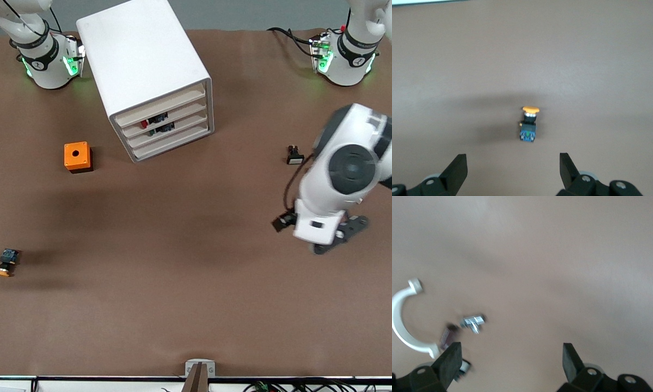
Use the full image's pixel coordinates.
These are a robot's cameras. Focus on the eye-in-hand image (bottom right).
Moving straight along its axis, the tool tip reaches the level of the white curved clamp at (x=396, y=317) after 25.9 cm.
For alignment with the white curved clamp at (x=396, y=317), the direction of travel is left.
